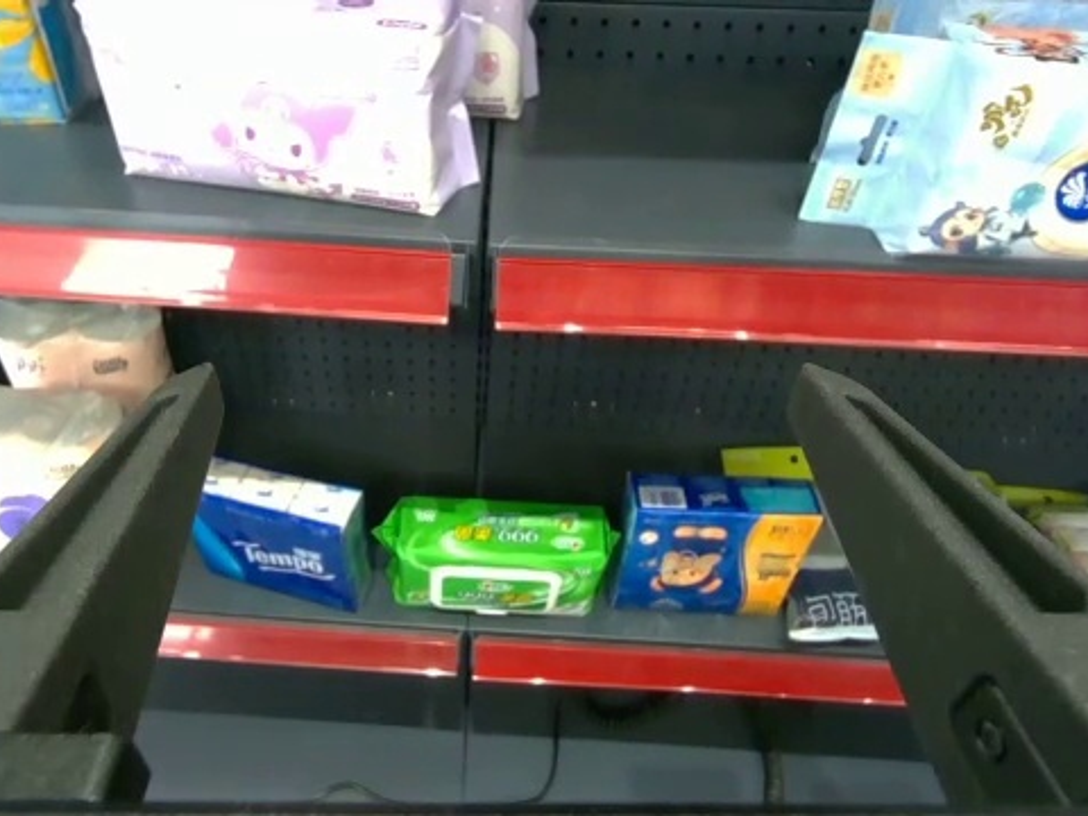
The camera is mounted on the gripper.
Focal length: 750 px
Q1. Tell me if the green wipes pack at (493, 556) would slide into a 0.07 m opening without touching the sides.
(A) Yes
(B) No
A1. (B) No

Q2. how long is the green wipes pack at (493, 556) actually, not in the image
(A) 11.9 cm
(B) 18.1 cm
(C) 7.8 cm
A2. (B) 18.1 cm

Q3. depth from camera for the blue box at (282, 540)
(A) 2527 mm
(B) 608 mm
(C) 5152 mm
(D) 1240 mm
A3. (B) 608 mm

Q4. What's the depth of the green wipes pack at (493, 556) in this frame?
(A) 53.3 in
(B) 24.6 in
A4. (B) 24.6 in

